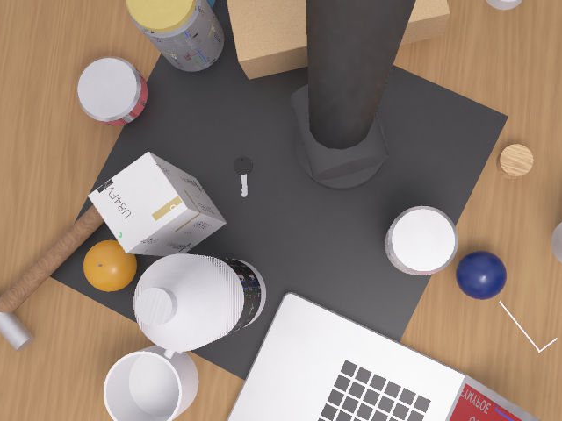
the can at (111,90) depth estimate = 0.836 metres
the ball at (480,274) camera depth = 0.741 metres
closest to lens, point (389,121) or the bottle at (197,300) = the bottle at (197,300)
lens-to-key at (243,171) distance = 0.839 metres
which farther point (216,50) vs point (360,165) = point (216,50)
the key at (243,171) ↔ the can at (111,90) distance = 0.194 metres
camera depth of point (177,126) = 0.858 metres
